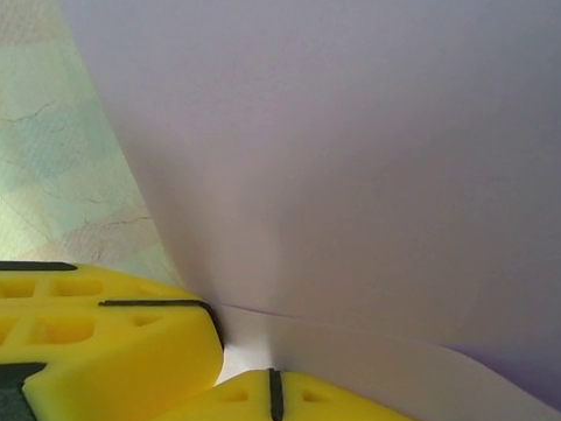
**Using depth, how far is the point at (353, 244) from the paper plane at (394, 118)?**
roughly 20 mm

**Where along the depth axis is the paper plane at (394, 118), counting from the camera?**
roughly 55 mm

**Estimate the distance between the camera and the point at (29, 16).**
roughly 103 mm

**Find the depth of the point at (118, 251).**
roughly 122 mm

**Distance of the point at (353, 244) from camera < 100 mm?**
yes

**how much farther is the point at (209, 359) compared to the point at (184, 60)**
roughly 20 mm

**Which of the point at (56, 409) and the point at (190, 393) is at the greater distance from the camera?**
the point at (190, 393)

